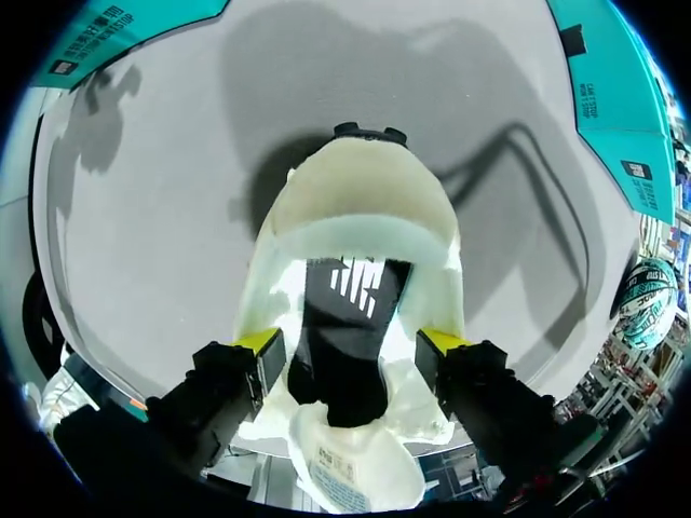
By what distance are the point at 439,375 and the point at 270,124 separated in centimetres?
17.6

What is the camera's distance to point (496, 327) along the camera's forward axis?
206 millimetres

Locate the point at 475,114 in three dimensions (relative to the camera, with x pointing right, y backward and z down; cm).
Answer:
(10.1, -14.2, -10.8)

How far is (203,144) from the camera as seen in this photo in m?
0.14

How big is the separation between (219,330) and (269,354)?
13.8cm

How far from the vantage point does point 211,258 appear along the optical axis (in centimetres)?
16.3

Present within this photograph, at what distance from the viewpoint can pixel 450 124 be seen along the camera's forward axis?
144 millimetres

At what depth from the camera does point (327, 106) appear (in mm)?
137

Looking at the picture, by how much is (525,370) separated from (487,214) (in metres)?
0.29

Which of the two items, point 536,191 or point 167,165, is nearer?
point 167,165

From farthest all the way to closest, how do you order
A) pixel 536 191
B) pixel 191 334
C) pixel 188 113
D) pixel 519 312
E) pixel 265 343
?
pixel 519 312, pixel 191 334, pixel 536 191, pixel 188 113, pixel 265 343

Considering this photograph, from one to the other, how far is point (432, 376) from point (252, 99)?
7.87 inches

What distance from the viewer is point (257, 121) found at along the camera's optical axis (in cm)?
13.6

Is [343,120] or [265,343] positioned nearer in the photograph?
[265,343]

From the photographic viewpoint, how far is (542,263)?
188 millimetres

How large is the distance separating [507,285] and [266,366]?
22.3 cm

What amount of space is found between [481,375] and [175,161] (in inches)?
9.12

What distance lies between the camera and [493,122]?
144mm

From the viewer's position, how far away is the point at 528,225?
173 millimetres

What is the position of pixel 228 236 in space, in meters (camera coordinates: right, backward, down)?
(-0.094, -0.159, -0.009)

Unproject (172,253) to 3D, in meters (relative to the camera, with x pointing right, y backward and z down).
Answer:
(-0.158, -0.159, 0.004)

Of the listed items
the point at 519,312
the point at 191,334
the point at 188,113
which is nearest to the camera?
the point at 188,113

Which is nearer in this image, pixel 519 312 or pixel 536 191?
pixel 536 191
